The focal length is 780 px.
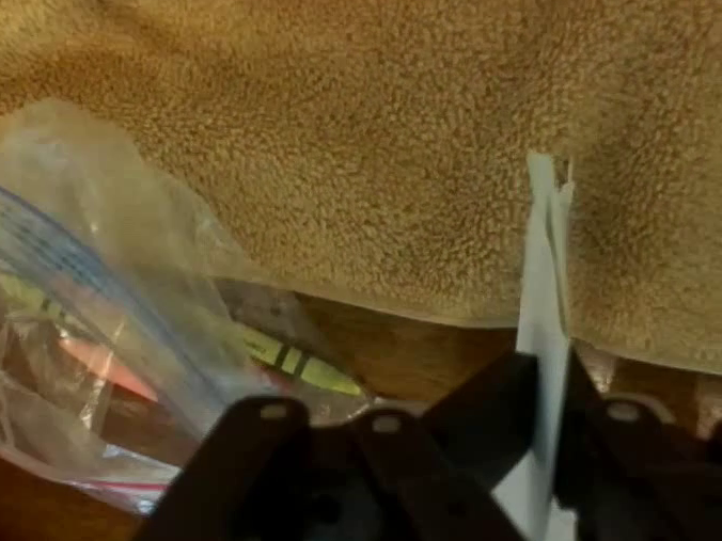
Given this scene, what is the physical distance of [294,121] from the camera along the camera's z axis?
231 millimetres

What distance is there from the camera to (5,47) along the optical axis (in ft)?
0.79

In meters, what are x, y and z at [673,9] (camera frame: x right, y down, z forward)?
(0.085, -0.071, 0.210)

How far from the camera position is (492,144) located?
225 mm

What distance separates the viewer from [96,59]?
24.4 centimetres

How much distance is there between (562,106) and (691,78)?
35 mm

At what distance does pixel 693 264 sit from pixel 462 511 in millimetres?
151

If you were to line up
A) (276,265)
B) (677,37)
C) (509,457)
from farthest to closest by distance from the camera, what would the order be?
(276,265) → (677,37) → (509,457)

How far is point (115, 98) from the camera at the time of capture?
0.24 metres

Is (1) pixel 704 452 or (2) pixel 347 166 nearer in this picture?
(1) pixel 704 452

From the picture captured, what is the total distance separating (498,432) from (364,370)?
5.07 inches

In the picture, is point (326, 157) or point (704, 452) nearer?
point (704, 452)

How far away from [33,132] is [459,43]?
0.12m

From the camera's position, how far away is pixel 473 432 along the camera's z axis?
0.13 meters

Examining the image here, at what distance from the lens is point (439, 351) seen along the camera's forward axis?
0.800 feet

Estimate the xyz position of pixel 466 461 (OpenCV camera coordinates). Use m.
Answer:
(0.016, 0.028, 0.115)

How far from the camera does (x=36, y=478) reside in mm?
270
